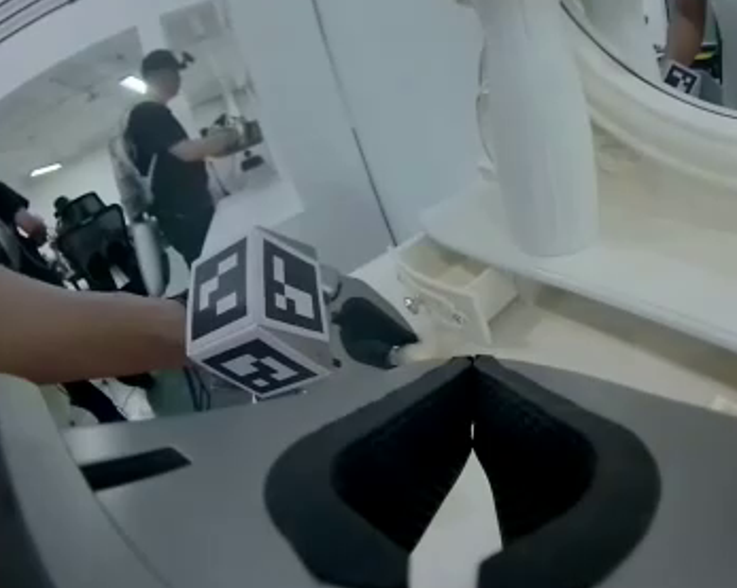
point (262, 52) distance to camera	778mm
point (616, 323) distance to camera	260mm
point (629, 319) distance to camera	254mm
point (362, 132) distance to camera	919mm
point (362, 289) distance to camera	318mm
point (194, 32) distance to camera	2426mm
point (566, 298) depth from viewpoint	316mm
